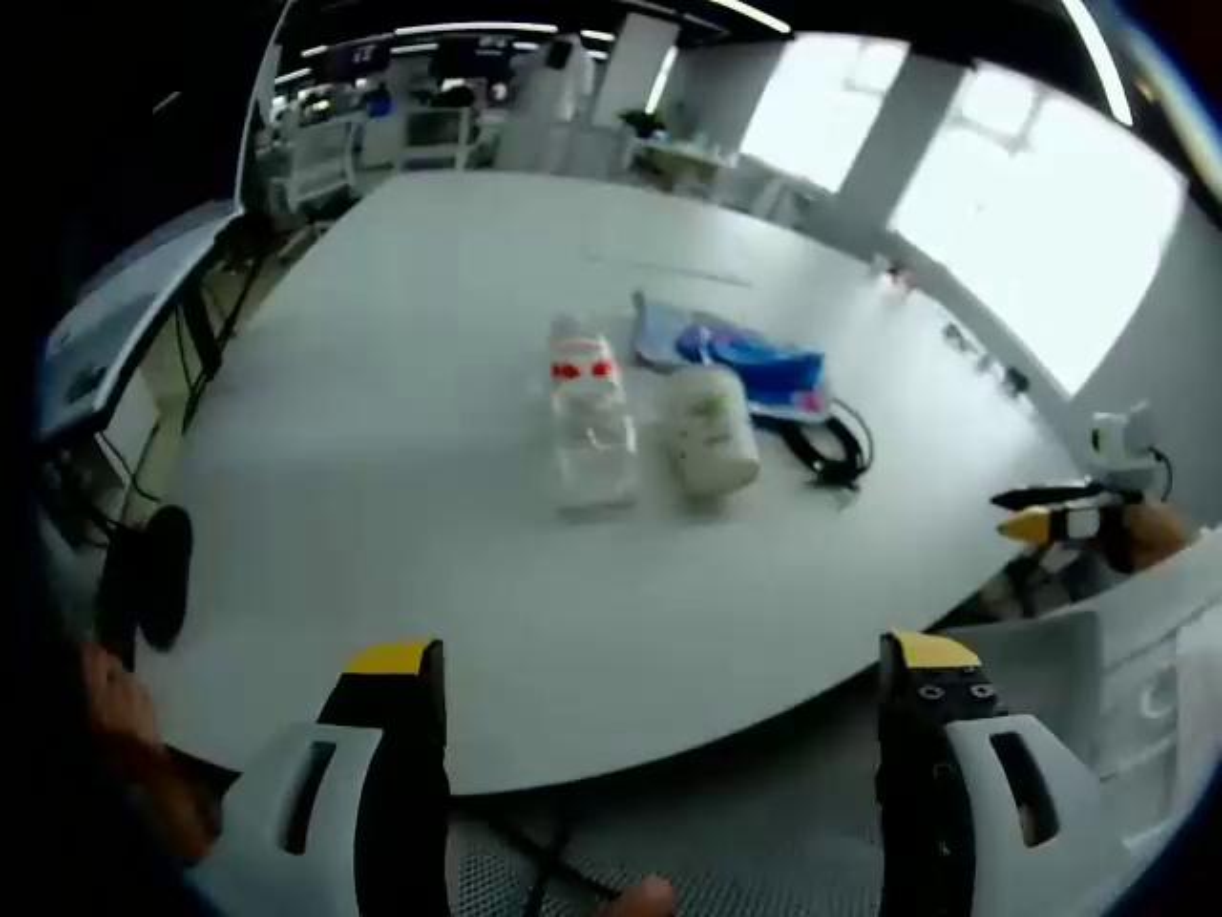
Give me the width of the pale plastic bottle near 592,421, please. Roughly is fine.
5 cm.
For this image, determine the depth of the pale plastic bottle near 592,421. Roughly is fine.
28 cm.
